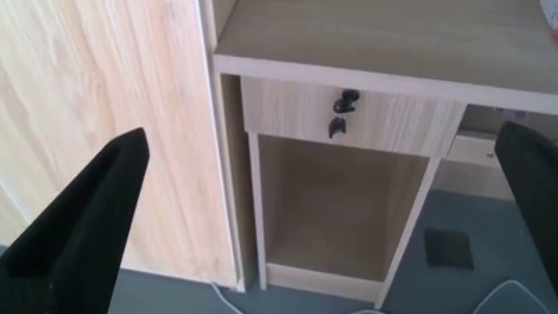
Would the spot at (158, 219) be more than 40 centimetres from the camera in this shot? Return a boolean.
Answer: true
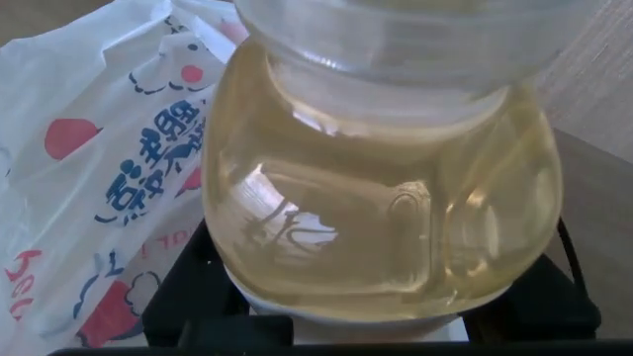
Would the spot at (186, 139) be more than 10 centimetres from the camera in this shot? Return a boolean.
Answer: true
